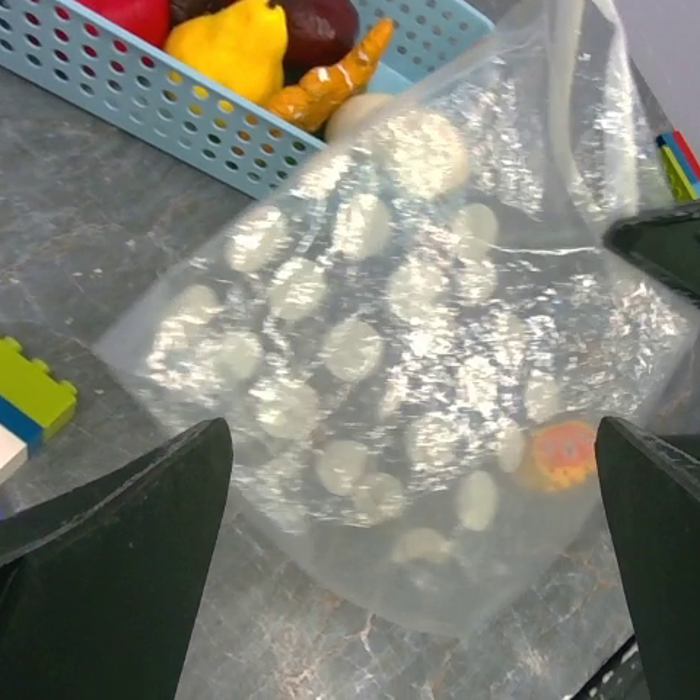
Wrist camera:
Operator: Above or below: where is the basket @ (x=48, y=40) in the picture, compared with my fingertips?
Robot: above
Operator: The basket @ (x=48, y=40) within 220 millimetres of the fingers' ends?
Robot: no
